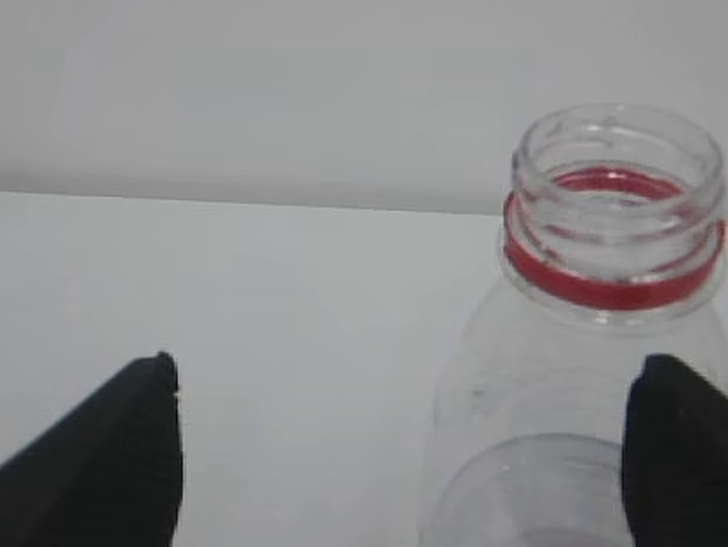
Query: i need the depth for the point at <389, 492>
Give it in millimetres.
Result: 330 mm.
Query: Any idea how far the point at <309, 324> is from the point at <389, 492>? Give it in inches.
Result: 3.9 in.
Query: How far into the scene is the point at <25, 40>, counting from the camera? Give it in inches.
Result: 17.9 in.
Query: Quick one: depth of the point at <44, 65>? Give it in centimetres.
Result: 46.3 cm.
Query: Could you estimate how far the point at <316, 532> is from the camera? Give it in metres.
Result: 0.320 m.
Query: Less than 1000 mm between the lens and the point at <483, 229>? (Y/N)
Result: Y.
